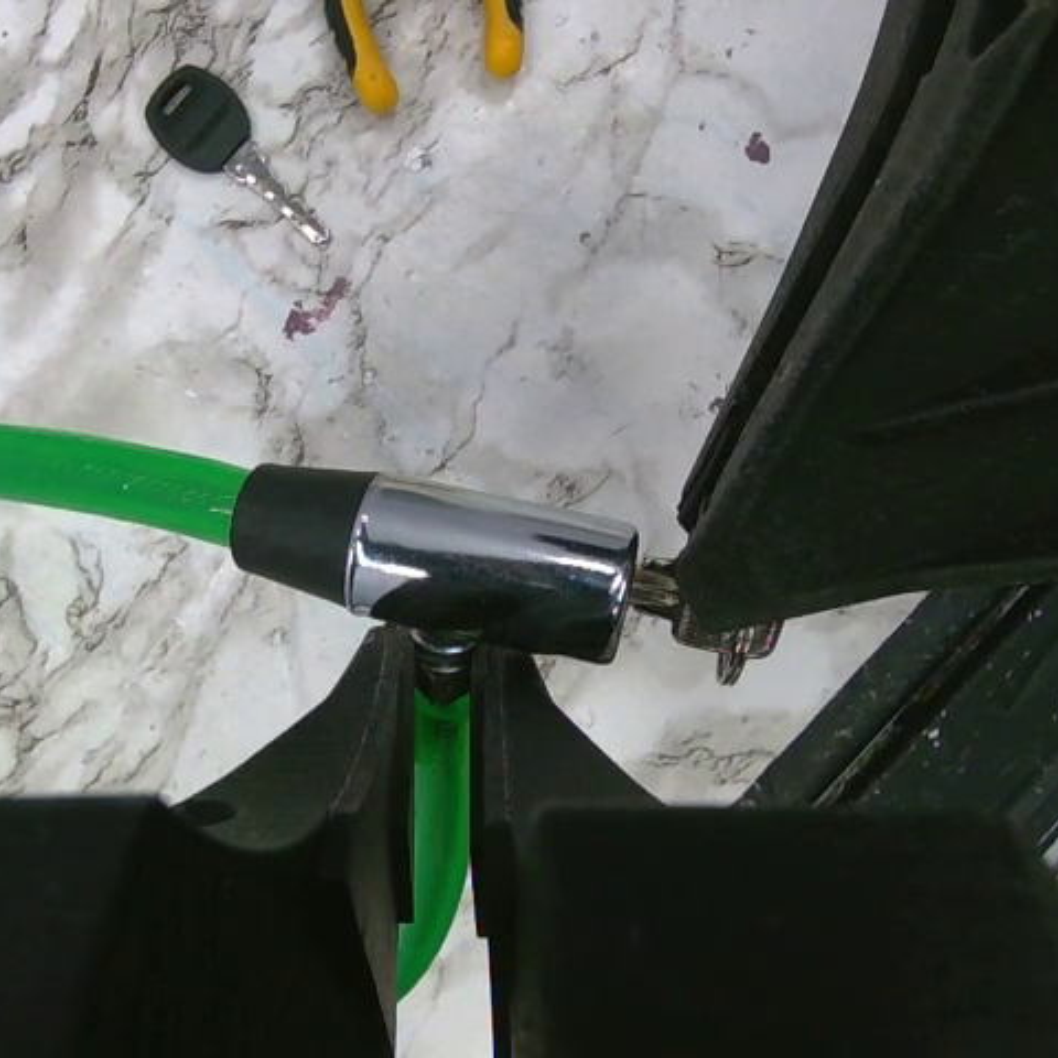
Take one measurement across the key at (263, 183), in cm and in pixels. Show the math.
True size ~ 6.5 cm
Endpoints: (163, 83), (325, 245)
Apparent size = sqrt((325 - 163)**2 + (245 - 83)**2) = 229 px
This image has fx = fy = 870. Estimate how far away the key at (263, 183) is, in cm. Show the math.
Depth = focal length * true size / apparent size = 870 * 6.5 / 229 = 24.7 cm
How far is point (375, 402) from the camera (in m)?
0.27
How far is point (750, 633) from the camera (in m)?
0.12
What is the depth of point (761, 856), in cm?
3.3
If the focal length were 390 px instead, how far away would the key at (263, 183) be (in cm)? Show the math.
Depth = focal length * true size / apparent size = 390 * 6.5 / 229 = 11.1 cm
